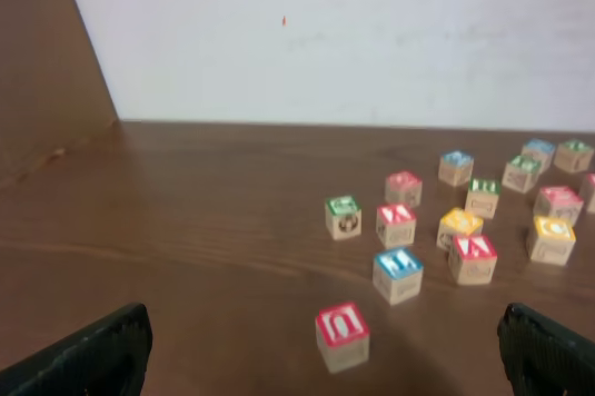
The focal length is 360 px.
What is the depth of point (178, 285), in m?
0.33
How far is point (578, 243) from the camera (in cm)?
34.7
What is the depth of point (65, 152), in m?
0.58
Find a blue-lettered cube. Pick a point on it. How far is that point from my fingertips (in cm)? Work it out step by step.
Where the fingertips would meet: pixel (318, 324), depth: about 9.5 cm
Blue-lettered cube: pixel (456, 161), depth: about 42.9 cm
Ahead = object depth - fingertip depth = 42.9 - 9.5 = 33.4 cm
Right of the fingertips: about 16.1 cm
Down from the fingertips: about -7.4 cm
Distance = sqrt(ahead^2 + right^2 + down^2) = sqrt(33.4^2 + 16.1^2 + (-7.4)^2) = 37.8 cm
